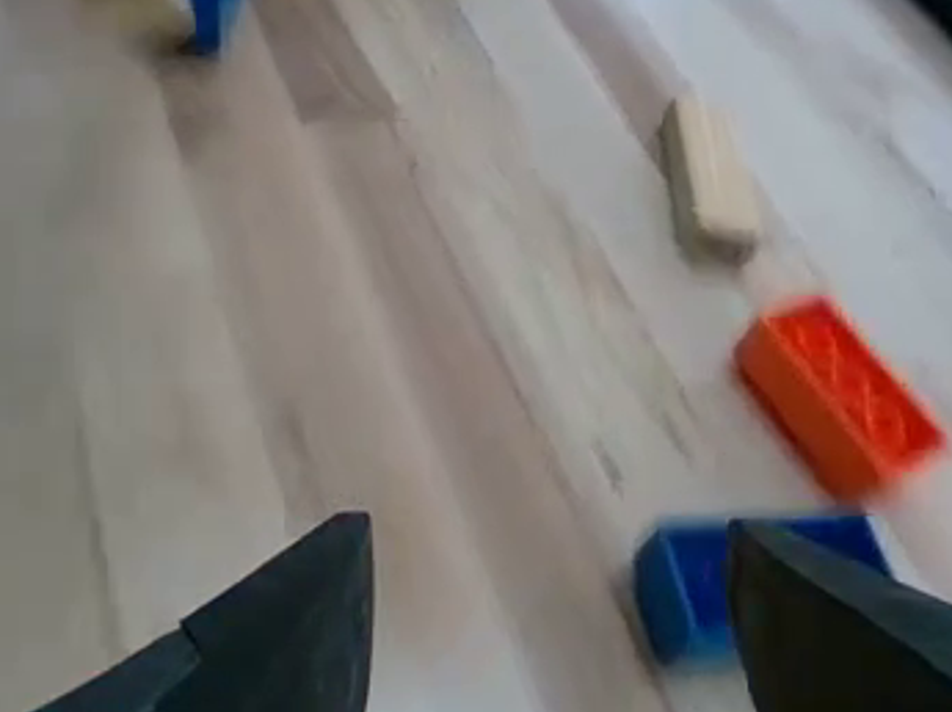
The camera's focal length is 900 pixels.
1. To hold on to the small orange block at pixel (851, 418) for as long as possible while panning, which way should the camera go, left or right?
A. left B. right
B. right
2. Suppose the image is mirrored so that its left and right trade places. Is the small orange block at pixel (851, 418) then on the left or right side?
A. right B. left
B. left
